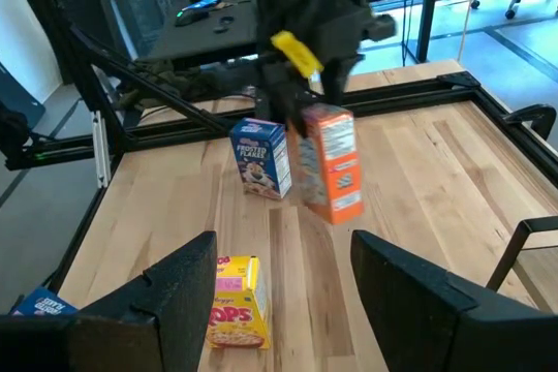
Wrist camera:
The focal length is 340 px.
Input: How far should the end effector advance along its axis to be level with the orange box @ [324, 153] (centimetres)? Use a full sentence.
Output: To be level with the orange box @ [324, 153], the gripper must still advance 23.9 cm.
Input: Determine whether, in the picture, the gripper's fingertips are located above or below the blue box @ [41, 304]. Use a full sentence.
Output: In the picture, the gripper's fingertips are above the blue box @ [41, 304].
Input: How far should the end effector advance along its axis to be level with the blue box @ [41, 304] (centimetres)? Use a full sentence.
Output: To be level with the blue box @ [41, 304], the gripper must still advance 16.8 cm.
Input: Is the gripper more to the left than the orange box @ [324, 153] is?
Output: yes
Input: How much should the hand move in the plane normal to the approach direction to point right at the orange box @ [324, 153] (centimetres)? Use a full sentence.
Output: The sideways and vertical offset from the gripper's axis to the orange box @ [324, 153] is 5.9 cm right and 3.4 cm down.
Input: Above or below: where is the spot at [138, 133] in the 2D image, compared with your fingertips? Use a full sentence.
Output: In the 2D image, the spot at [138, 133] is above the fingertips.
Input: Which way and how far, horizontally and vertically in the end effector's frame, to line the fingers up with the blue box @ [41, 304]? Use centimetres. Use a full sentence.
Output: The sideways and vertical offset from the gripper's axis to the blue box @ [41, 304] is 22.2 cm left and 16.7 cm down.
